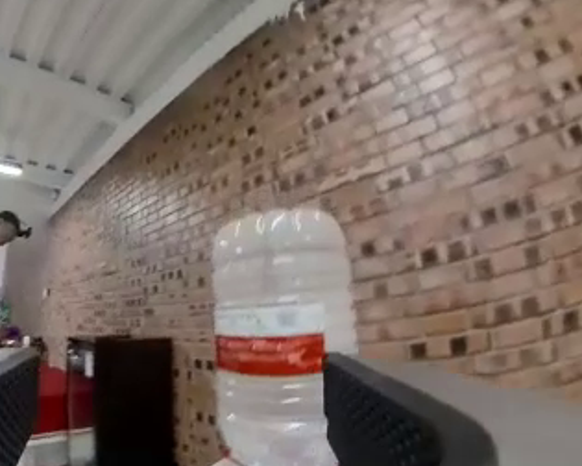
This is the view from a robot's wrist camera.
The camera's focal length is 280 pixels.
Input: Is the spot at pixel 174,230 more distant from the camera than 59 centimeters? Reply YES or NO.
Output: YES
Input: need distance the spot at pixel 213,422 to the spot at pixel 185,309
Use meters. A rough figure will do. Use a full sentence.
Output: Measured point to point, the spot at pixel 213,422 and the spot at pixel 185,309 are 0.52 meters apart.
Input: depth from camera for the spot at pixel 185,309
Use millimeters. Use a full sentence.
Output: The camera is separated from the spot at pixel 185,309 by 1233 millimeters.
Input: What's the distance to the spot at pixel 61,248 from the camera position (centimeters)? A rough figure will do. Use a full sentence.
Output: Relative to the camera, the spot at pixel 61,248 sits at a depth of 227 centimeters.
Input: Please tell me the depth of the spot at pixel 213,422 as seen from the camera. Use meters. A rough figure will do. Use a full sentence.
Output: From the lens, the spot at pixel 213,422 is about 1.05 meters away.
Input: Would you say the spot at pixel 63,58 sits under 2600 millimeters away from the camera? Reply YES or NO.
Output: YES
